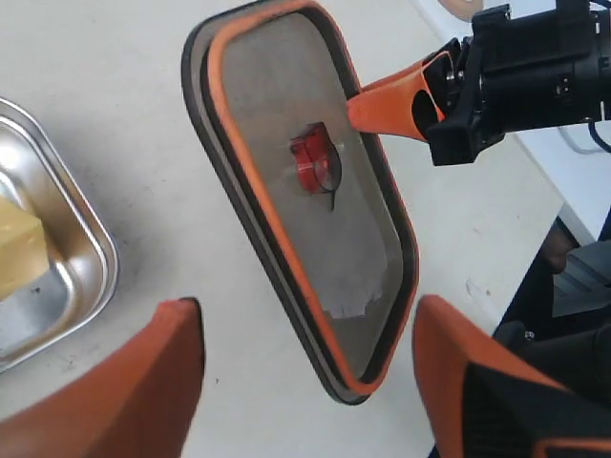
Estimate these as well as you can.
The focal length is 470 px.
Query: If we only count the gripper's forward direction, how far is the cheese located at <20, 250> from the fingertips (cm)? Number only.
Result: 13.6
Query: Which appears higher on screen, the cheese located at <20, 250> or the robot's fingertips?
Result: the cheese located at <20, 250>
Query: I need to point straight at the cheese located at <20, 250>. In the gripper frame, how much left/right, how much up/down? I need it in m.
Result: left by 0.158 and down by 0.042
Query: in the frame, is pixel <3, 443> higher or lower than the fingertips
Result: lower
